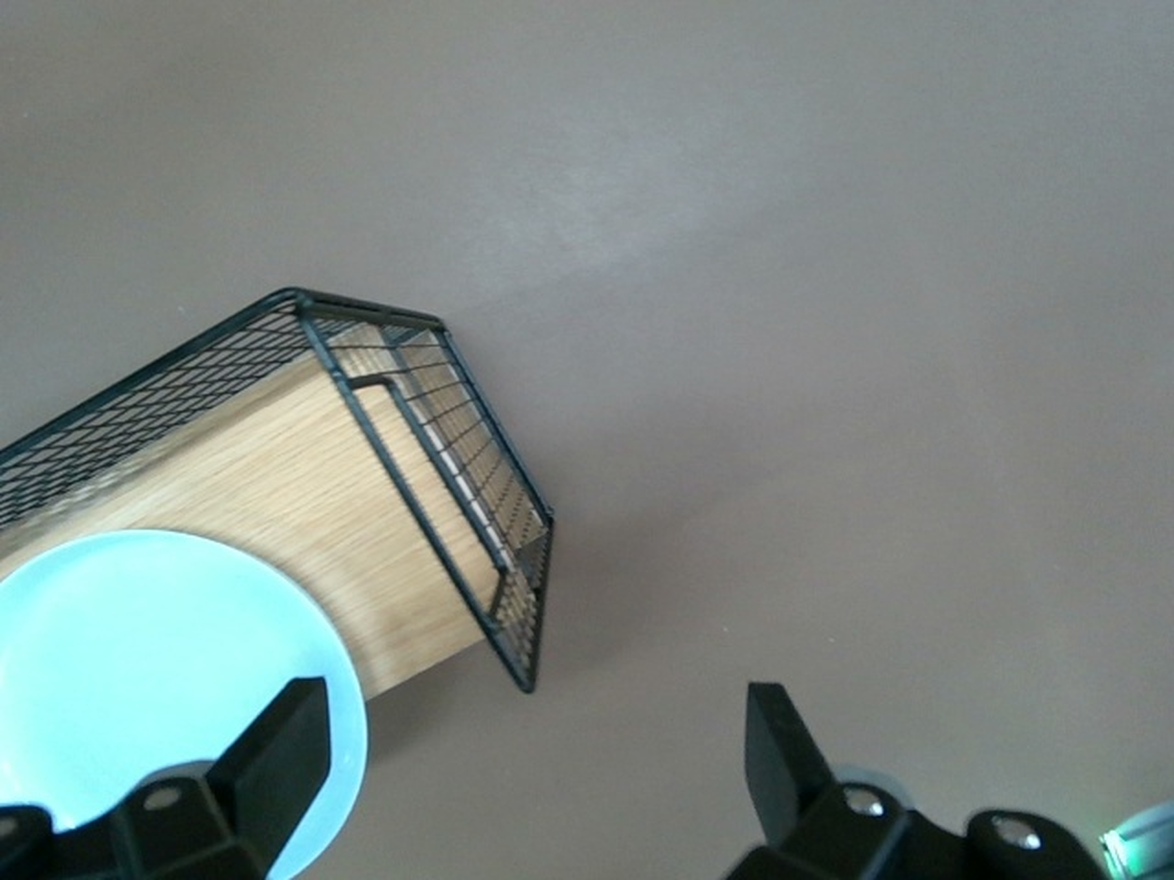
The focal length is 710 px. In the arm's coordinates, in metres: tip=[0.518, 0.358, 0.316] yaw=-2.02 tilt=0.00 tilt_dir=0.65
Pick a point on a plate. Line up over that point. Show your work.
Plate: pixel (149, 642)
Where the gripper would land: (572, 476)
Offset right in the image ~ -0.194 m
Offset up in the image ~ -0.049 m
Image right, in the arm's axes = (cos(yaw), sin(yaw)) = (cos(-2.02), sin(-2.02)) = (-0.434, -0.901)
Image up, in the arm's axes = (-sin(yaw), cos(yaw)) = (0.901, -0.434)
Move = offset right * image right + offset up * image up = -0.194 * (-0.434, -0.901) + (-0.049) * (0.901, -0.434) = (0.040, 0.196) m
New position = tip + move = (0.518, 0.358) + (0.040, 0.196) = (0.558, 0.554) m
Distance to move = sqrt(0.040**2 + 0.196**2) = 0.200 m
Lined up already (within 0.02 m)? 0.200 >= 0.02, so no
